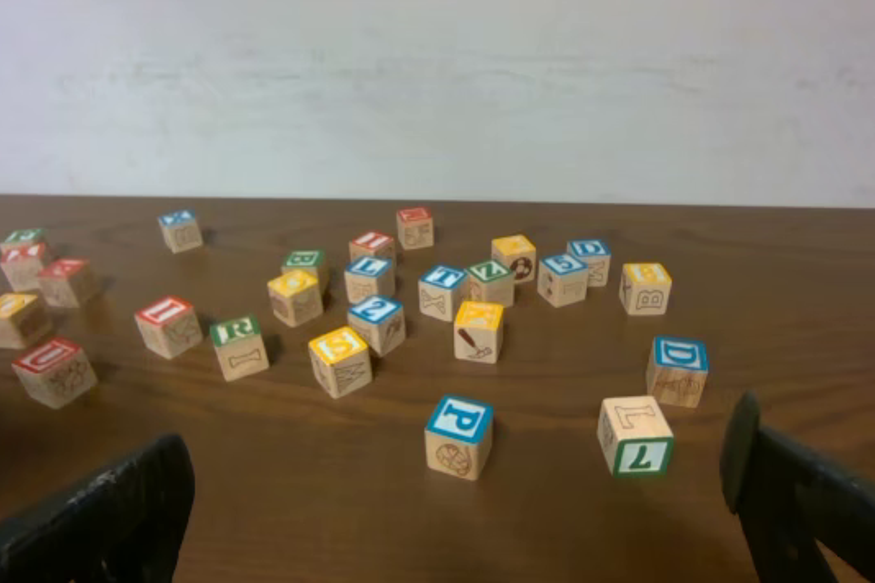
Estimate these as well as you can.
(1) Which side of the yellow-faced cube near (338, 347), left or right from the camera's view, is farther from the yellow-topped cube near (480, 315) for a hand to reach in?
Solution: Left
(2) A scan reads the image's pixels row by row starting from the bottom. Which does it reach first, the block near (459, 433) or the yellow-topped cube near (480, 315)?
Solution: The block
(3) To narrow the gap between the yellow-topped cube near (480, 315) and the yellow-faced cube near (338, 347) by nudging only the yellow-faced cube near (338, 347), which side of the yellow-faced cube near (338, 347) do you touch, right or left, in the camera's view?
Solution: Left
